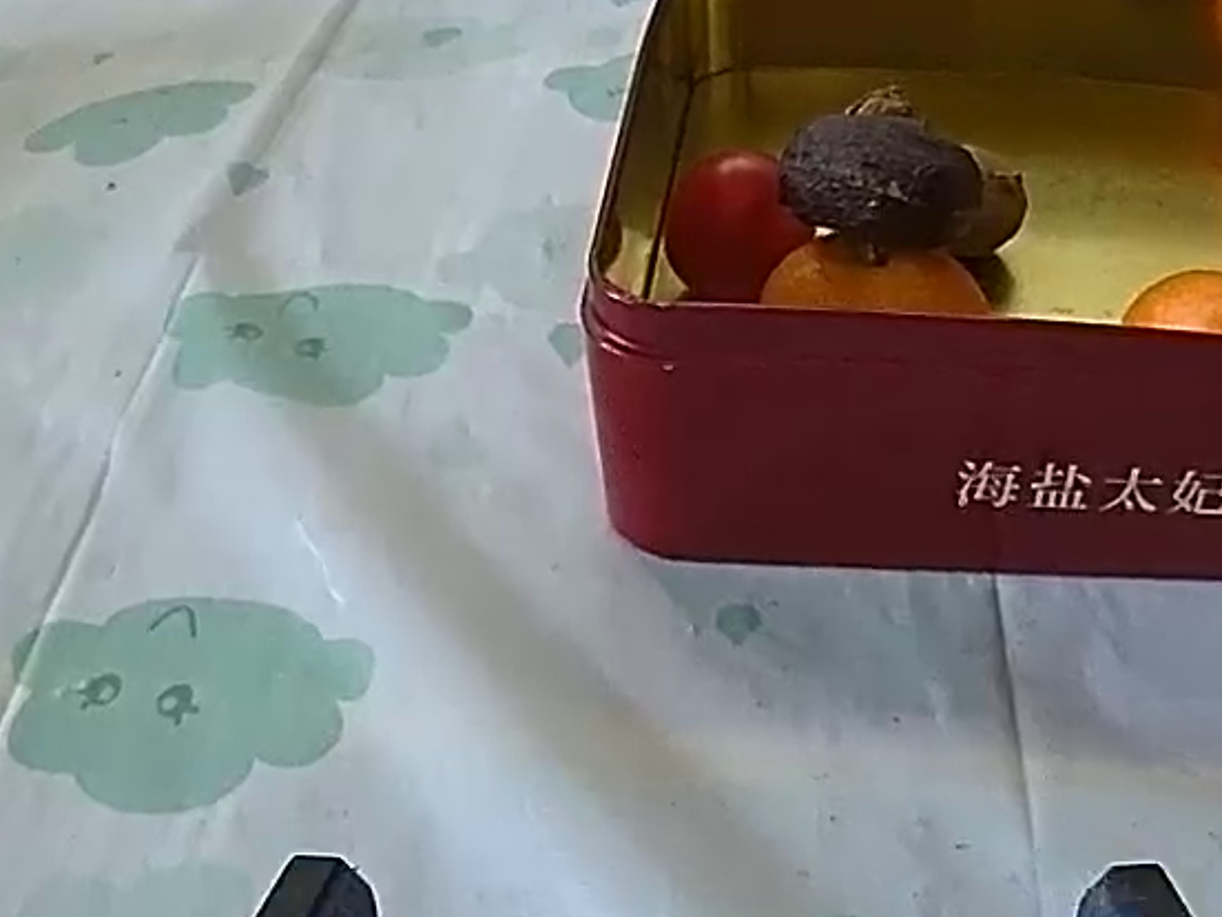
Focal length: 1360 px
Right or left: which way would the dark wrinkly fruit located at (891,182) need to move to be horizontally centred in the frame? left
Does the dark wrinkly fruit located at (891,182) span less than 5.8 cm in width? yes
